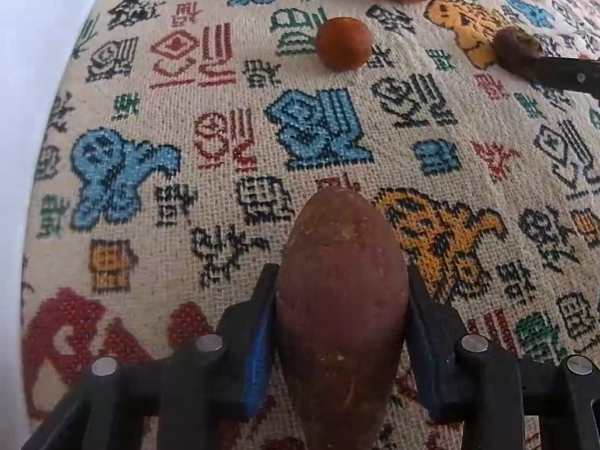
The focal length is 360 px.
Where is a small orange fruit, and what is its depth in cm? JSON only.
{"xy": [344, 39], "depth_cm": 17.9}
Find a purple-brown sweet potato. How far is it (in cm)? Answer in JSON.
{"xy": [344, 274], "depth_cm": 9.2}
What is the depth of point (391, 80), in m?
0.197
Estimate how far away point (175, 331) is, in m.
0.113
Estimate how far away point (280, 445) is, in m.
0.097
